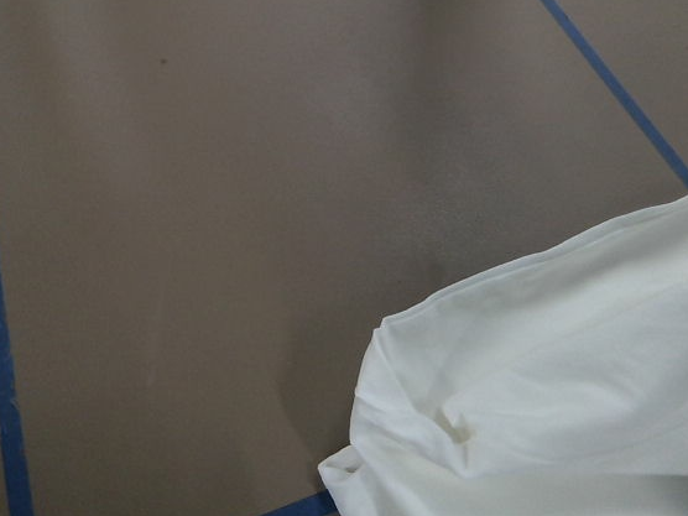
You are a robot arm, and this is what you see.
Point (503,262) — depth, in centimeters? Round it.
32 cm
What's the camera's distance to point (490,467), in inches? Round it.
10 in
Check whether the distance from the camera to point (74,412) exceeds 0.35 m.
No
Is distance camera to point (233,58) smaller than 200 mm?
No
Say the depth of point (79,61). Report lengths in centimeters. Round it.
36 cm
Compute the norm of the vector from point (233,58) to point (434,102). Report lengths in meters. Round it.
0.13 m
